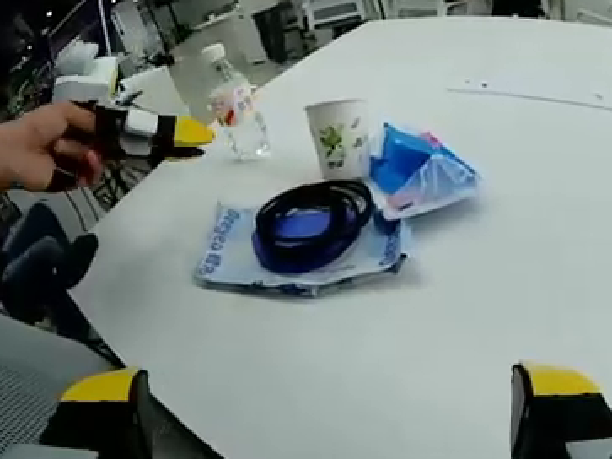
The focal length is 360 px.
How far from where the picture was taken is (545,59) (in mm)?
510

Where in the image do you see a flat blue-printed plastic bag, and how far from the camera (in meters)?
[233, 253], 0.357 meters

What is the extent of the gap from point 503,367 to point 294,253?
0.194 meters

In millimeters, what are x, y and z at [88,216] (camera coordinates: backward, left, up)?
(-1663, 1168, 61)

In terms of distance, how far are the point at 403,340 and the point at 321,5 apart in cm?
297.7

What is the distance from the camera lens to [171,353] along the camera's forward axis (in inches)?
11.51

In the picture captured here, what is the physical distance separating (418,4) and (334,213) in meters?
2.413

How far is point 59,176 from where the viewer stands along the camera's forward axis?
27.8 centimetres

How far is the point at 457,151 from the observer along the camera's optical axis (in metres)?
0.379

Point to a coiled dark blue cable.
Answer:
(312,220)

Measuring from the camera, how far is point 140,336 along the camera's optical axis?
1.045ft

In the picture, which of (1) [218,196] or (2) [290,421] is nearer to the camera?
(2) [290,421]

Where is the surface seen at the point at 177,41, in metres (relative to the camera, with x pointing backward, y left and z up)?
(-4.862, 2.075, 2.961)

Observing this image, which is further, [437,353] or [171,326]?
[171,326]

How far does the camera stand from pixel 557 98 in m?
0.401

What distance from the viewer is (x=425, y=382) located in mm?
209

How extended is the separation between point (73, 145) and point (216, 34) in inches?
205.82

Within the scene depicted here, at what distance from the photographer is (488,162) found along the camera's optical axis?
34.8cm

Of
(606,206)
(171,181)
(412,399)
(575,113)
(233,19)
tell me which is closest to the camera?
(412,399)
